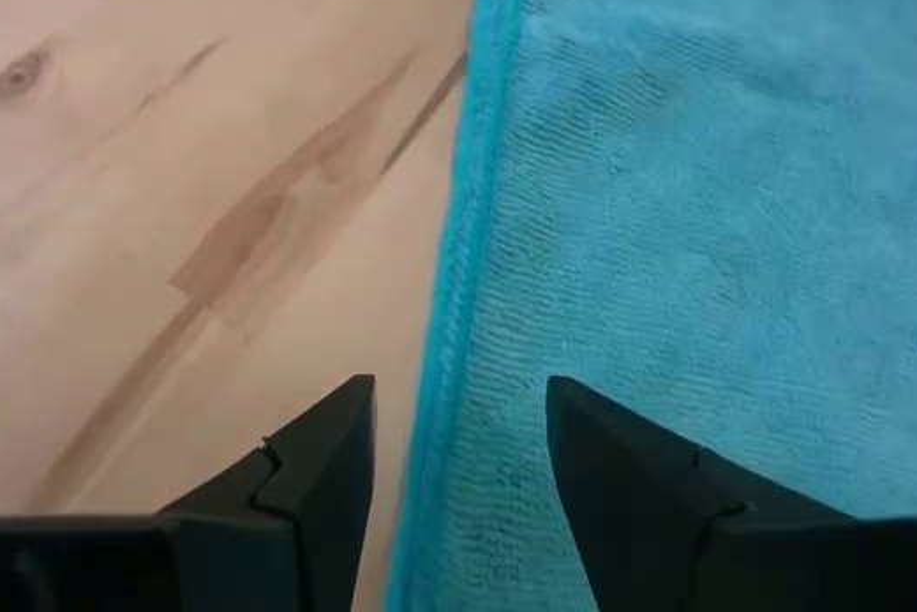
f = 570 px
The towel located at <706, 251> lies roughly 8 cm from the fingertips.
